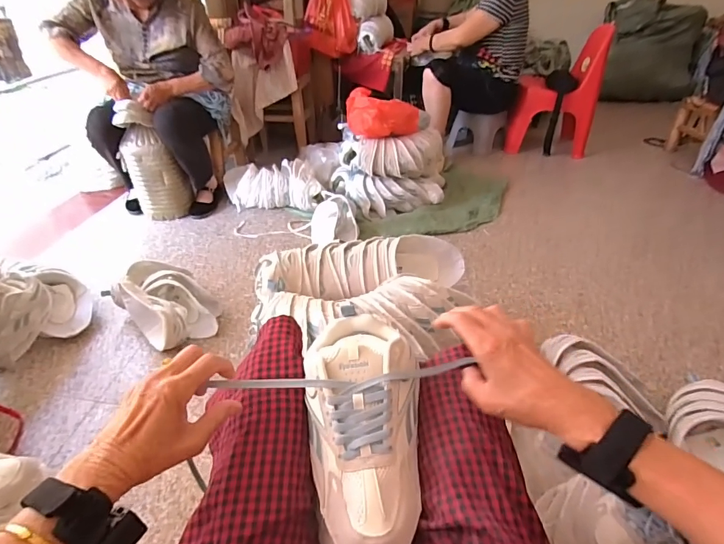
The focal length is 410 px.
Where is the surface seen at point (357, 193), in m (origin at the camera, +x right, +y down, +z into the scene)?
(-0.018, -0.300, 1.562)

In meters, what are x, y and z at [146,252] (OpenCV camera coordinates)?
(-0.749, -0.067, 1.416)

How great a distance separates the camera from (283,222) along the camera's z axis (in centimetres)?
159.0

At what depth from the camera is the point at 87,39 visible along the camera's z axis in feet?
4.624

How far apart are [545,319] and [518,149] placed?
1192mm

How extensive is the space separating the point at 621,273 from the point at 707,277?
0.267 m

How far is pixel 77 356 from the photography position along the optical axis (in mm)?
1061

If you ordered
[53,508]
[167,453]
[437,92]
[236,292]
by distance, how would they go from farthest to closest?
[437,92] → [236,292] → [167,453] → [53,508]

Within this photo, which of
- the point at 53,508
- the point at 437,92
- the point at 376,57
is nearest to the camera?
the point at 53,508

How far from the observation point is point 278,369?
0.464 meters

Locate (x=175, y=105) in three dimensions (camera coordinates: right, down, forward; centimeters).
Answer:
(-65.6, -58.6, 143.1)

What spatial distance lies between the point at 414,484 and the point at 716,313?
121.3 cm

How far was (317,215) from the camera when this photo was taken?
4.928 feet

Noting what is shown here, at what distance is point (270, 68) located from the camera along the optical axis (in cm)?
169.4

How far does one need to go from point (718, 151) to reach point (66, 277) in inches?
97.38

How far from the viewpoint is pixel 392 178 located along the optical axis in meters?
1.520

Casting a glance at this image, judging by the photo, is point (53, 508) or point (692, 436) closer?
point (53, 508)

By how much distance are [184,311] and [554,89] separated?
1.921 metres

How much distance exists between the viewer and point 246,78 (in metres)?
1.725

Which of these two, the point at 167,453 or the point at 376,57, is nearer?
the point at 167,453

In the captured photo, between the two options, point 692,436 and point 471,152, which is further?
point 471,152

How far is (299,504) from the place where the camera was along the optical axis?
1.301 ft

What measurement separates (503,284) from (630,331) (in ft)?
1.165
